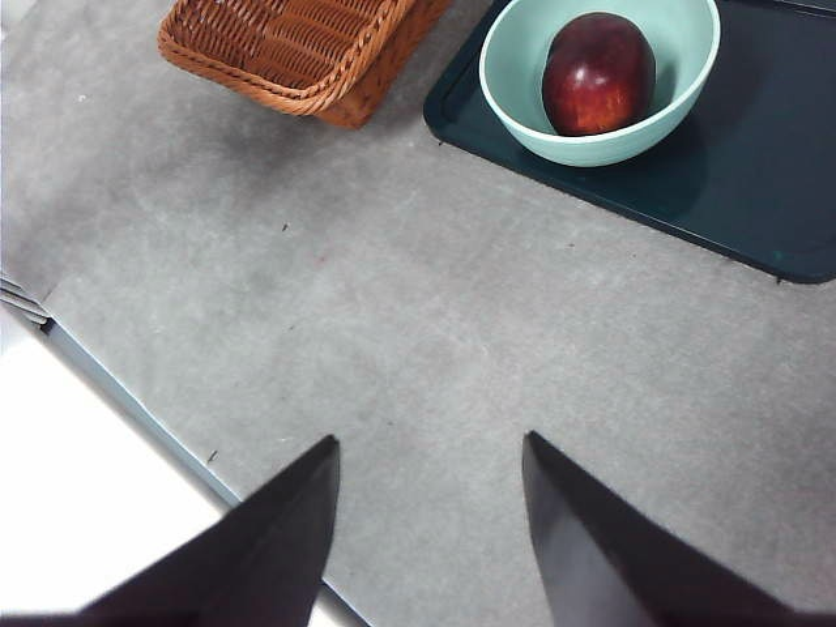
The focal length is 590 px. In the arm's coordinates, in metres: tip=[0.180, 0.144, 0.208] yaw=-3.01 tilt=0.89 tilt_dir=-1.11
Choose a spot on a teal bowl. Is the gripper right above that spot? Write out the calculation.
Teal bowl: at (516, 98)
Going straight down, the gripper lands at: (573, 537)
Gap right in the picture ≈ 0.000 m
Gap up in the picture ≈ 0.230 m
Picture right, in the arm's axes = (cos(yaw), sin(yaw)) = (cos(-3.01), sin(-3.01)) = (-0.991, -0.131)
Picture up, in the arm's axes = (-sin(yaw), cos(yaw)) = (0.131, -0.991)
Move = gap right × picture right + gap up × picture up = 0.000 × (-0.991, -0.131) + 0.230 × (0.131, -0.991) = (0.030, -0.228) m
Target = tip + move = (0.180, 0.144) + (0.030, -0.228) = (0.210, -0.084) m
Length of the move = √(0.030² + (-0.228)²) = 0.230 m
Lined up (within 0.02 m)? 0.230 ≥ 0.02, so no
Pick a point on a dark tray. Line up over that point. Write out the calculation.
Dark tray: at (745, 196)
Going straight down, the gripper lands at: (573, 537)
Gap right in the picture ≈ 0.106 m
Gap up in the picture ≈ 0.161 m
Picture right, in the arm's axes = (cos(yaw), sin(yaw)) = (cos(-3.01), sin(-3.01)) = (-0.991, -0.131)
Picture up, in the arm's axes = (-sin(yaw), cos(yaw)) = (0.131, -0.991)
Move = gap right × picture right + gap up × picture up = 0.106 × (-0.991, -0.131) + 0.161 × (0.131, -0.991) = (-0.084, -0.173) m
Target = tip + move = (0.180, 0.144) + (-0.084, -0.173) = (0.096, -0.029) m
Length of the move = √((-0.084)² + (-0.173)²) = 0.192 m
Lined up already (within 0.02 m)? 0.192 ≥ 0.02, so no
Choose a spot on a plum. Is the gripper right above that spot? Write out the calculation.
Plum: at (598, 75)
Going straight down, the gripper lands at: (573, 537)
Gap right in the picture ≈ 0.045 m
Gap up in the picture ≈ 0.211 m
Picture right, in the arm's axes = (cos(yaw), sin(yaw)) = (cos(-3.01), sin(-3.01)) = (-0.991, -0.131)
Picture up, in the arm's axes = (-sin(yaw), cos(yaw)) = (0.131, -0.991)
Move = gap right × picture right + gap up × picture up = 0.045 × (-0.991, -0.131) + 0.211 × (0.131, -0.991) = (-0.017, -0.215) m
Target = tip + move = (0.180, 0.144) + (-0.017, -0.215) = (0.163, -0.071) m
Length of the move = √((-0.017)² + (-0.215)²) = 0.216 m
Lined up (within 0.02 m)? 0.216 ≥ 0.02, so no
